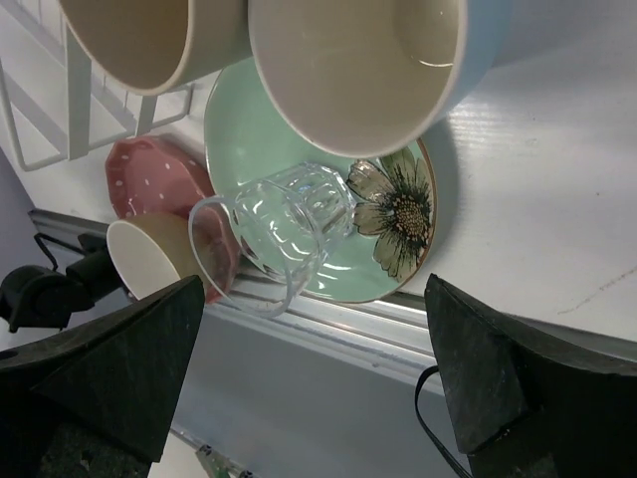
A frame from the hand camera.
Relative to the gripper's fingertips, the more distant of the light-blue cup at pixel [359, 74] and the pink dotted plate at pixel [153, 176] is the pink dotted plate.
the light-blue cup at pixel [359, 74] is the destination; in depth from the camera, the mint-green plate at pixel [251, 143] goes closer
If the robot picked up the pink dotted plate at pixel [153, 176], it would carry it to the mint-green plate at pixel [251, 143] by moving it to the right in the frame.
